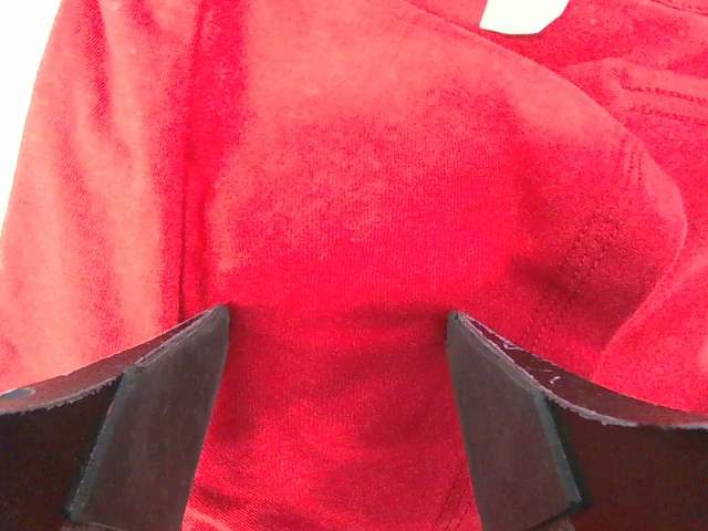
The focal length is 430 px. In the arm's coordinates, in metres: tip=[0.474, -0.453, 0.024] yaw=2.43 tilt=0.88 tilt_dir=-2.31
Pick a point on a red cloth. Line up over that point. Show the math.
Red cloth: at (350, 172)
Where the gripper would land: (335, 319)
Offset right in the image ≈ 0.004 m
Offset up in the image ≈ 0.050 m
Image right, in the arm's axes = (cos(yaw), sin(yaw)) = (cos(2.43), sin(2.43)) = (-0.757, 0.653)
Image up, in the arm's axes = (-sin(yaw), cos(yaw)) = (-0.653, -0.757)
Move = offset right * image right + offset up * image up = 0.004 * (-0.757, 0.653) + 0.050 * (-0.653, -0.757) = (-0.036, -0.035) m
Goal = tip + move = (0.474, -0.453) + (-0.036, -0.035) = (0.438, -0.488) m
Distance to move = sqrt((-0.036)^2 + (-0.035)^2) = 0.050 m
Already lined up (within 0.02 m)? 0.050 >= 0.02, so no
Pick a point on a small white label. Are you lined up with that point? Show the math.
Small white label: at (512, 17)
Where the gripper would land: (335, 319)
Offset right in the image ≈ 0.058 m
Offset up in the image ≈ 0.103 m
Image right, in the arm's axes = (cos(yaw), sin(yaw)) = (cos(2.43), sin(2.43)) = (-0.757, 0.653)
Image up, in the arm's axes = (-sin(yaw), cos(yaw)) = (-0.653, -0.757)
Move = offset right * image right + offset up * image up = 0.058 * (-0.757, 0.653) + 0.103 * (-0.653, -0.757) = (-0.111, -0.040) m
Goal = tip + move = (0.474, -0.453) + (-0.111, -0.040) = (0.363, -0.493) m
Distance to move = sqrt((-0.111)^2 + (-0.040)^2) = 0.118 m
Lined up (within 0.02 m)? 0.118 >= 0.02, so no
